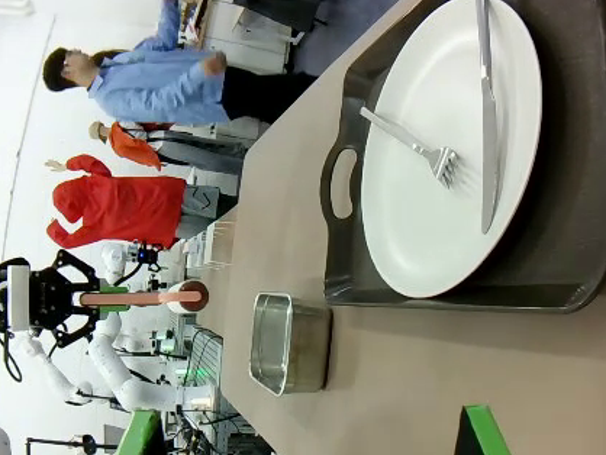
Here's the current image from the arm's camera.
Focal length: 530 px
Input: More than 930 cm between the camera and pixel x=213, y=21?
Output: no
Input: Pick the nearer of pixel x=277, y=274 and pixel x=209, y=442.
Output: pixel x=277, y=274
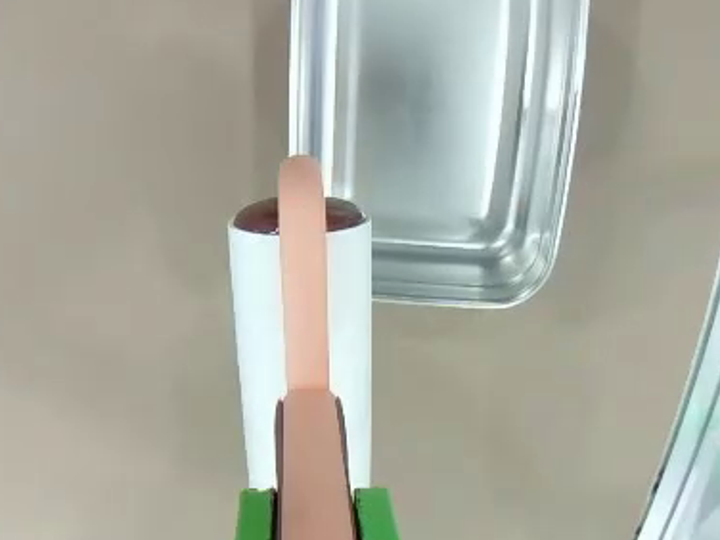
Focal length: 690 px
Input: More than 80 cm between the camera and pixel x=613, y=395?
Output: no
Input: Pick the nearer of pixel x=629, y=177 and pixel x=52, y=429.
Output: pixel x=629, y=177
